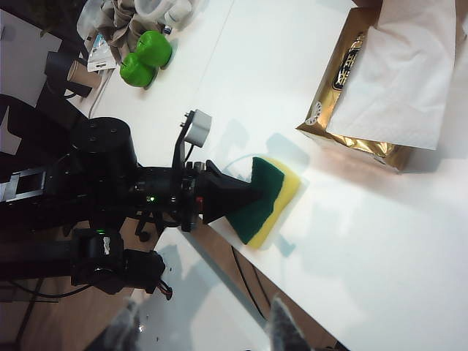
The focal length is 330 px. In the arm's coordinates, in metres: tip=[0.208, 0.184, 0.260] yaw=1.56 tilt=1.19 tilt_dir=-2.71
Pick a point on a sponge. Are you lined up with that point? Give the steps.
Sponge: pixel (252, 222)
Going straight down, the gripper lands at: (466, 327)
Offset right in the image ≈ -0.207 m
Offset up in the image ≈ 0.121 m
Image right, in the arm's axes = (cos(yaw), sin(yaw)) = (cos(1.56), sin(1.56)) = (0.011, 1.000)
Image up, in the arm's axes = (-sin(yaw), cos(yaw)) = (-1.000, 0.011)
Move = offset right * image right + offset up * image up = -0.207 * (0.011, 1.000) + 0.121 * (-1.000, 0.011) = (-0.123, -0.206) m
New position = tip + move = (0.208, 0.184) + (-0.123, -0.206) = (0.085, -0.022) m
Length of the move = sqrt((-0.123)^2 + (-0.206)^2) = 0.240 m
Lined up (within 0.02 m)? 0.240 >= 0.02, so no
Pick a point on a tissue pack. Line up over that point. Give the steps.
Tissue pack: pixel (389, 155)
Going straight down, the gripper lands at: (466, 327)
Offset right in the image ≈ -0.014 m
Offset up in the image ≈ 0.132 m
Image right, in the arm's axes = (cos(yaw), sin(yaw)) = (cos(1.56), sin(1.56)) = (0.011, 1.000)
Image up, in the arm's axes = (-sin(yaw), cos(yaw)) = (-1.000, 0.011)
Move = offset right * image right + offset up * image up = -0.014 * (0.011, 1.000) + 0.132 * (-1.000, 0.011) = (-0.132, -0.013) m
New position = tip + move = (0.208, 0.184) + (-0.132, -0.013) = (0.076, 0.171) m
Length of the move = sqrt((-0.132)^2 + (-0.013)^2) = 0.133 m
Lined up before the move (within 0.02 m)? 0.133 >= 0.02, so no
